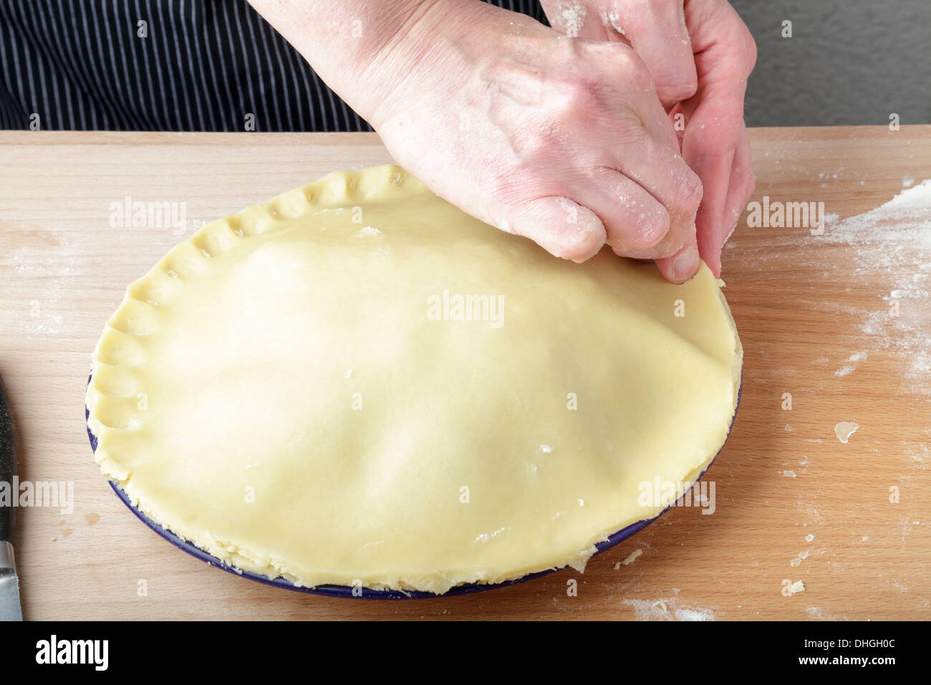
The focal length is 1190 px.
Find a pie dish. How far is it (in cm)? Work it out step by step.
Position in the image: (403, 393)
Edges: (92, 384), (734, 398)
Apparent size = sqrt((734 - 92)^2 + (398 - 384)^2) = 642 px
True size ≈ 27.0 cm
Depth = focal length * true size / apparent size = 1190 * 27.0 / 642 = 50.0 cm
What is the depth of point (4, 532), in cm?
49.9
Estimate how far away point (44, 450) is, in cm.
55.1
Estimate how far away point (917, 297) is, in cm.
61.8
